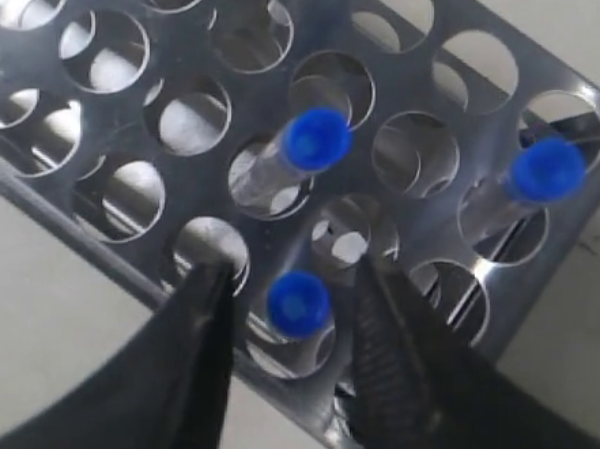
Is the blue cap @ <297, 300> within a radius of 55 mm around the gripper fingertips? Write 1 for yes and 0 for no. 1
